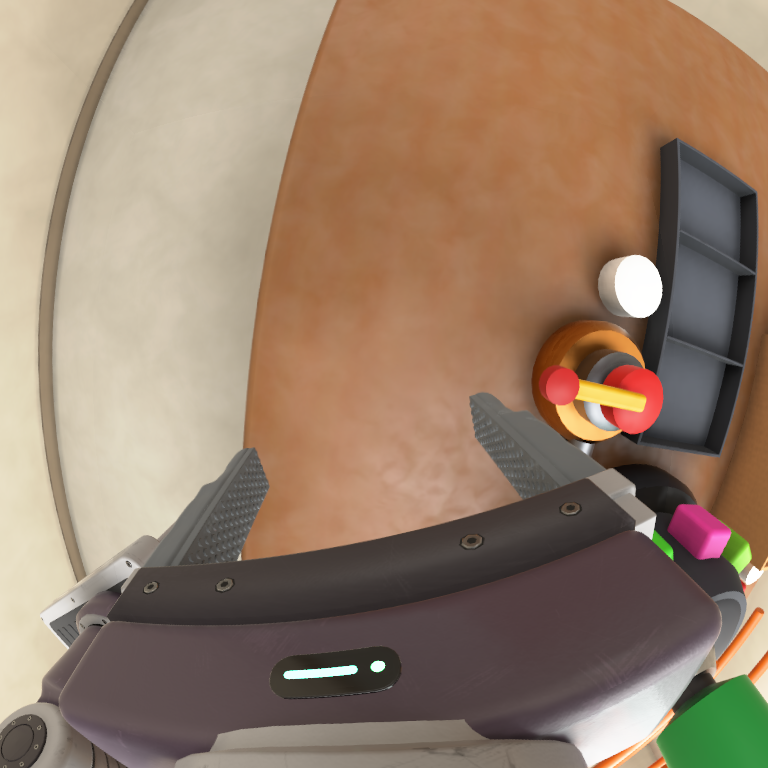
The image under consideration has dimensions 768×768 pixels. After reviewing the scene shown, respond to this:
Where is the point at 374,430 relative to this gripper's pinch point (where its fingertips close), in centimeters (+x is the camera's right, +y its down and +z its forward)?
(0.0, 1.5, 17.7)

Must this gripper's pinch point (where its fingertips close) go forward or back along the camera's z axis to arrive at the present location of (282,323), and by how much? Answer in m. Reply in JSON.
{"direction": "forward", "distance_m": 0.162}

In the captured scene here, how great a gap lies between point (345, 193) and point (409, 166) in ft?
0.22

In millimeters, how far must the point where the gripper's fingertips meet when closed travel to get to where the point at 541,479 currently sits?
99

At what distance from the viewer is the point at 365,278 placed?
0.33m

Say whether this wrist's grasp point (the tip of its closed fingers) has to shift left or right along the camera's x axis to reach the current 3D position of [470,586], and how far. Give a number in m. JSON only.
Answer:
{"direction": "right", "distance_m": 0.023}

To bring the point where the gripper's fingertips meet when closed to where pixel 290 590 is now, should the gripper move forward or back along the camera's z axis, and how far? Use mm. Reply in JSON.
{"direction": "back", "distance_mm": 123}

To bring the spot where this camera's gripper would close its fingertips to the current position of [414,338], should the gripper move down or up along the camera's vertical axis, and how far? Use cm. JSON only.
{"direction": "up", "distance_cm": 7.2}

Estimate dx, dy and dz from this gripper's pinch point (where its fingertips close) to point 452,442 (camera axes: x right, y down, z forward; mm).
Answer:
(77, 27, 175)

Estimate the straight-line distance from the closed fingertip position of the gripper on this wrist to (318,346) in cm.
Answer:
18.4

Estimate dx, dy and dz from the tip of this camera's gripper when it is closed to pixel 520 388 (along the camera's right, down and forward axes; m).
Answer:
(0.142, -0.026, 0.161)

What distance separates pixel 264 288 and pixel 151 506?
4.715ft

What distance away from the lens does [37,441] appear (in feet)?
3.81

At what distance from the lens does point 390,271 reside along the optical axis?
33.0 centimetres

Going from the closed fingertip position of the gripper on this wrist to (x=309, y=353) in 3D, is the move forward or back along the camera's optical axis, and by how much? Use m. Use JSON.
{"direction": "forward", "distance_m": 0.166}

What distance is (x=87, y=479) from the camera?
131.1 centimetres

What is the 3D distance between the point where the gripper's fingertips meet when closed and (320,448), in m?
0.20

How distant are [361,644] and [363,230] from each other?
1.092 feet

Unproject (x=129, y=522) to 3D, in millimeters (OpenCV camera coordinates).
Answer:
(-1165, 634, 1333)

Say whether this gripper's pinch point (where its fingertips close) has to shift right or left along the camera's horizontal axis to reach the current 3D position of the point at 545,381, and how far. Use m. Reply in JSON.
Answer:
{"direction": "right", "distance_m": 0.118}
